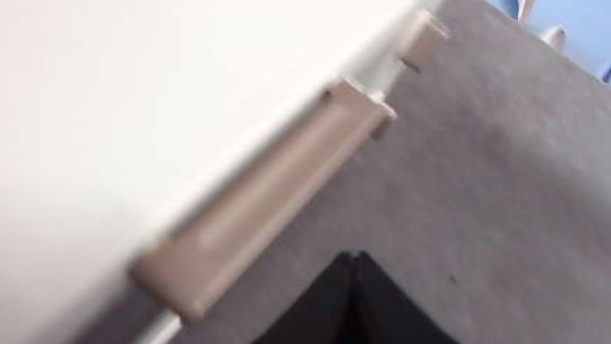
fingertips to the tan bar handle at column 267, row 204: 0.134 meters.
